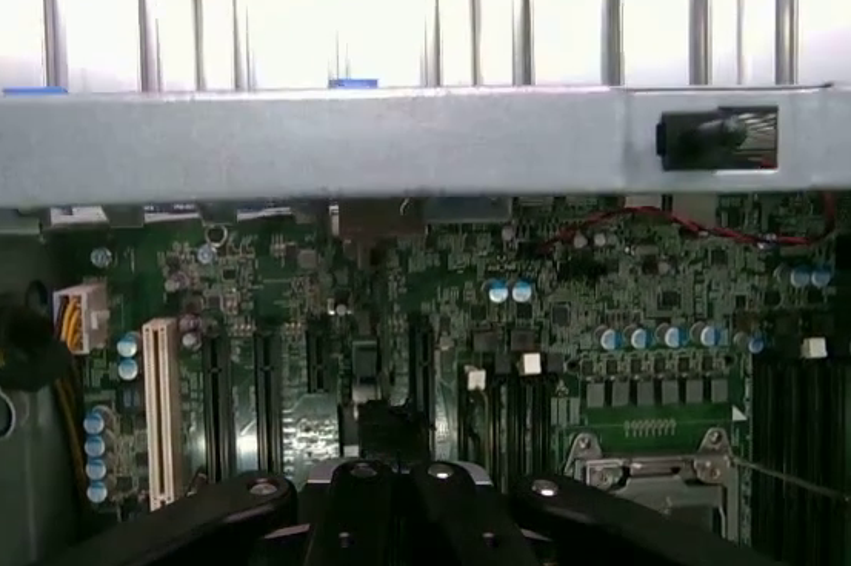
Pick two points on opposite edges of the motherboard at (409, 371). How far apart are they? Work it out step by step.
Real size ≈ 27.3 cm
Edges: (83, 374), (751, 368)
Apparent size = √((751 − 83)² + (374 − 368)²) = 668 px
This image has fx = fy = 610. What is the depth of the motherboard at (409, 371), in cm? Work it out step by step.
Distance = focal length × real size / apparent size = 610 × 27.3 / 668 = 24.9 cm
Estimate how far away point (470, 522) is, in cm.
9.0
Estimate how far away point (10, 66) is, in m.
0.252
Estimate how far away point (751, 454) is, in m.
0.252
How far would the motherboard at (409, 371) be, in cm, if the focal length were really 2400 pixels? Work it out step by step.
Distance = focal length × real size / apparent size = 2400 × 27.3 / 668 = 98.1 cm
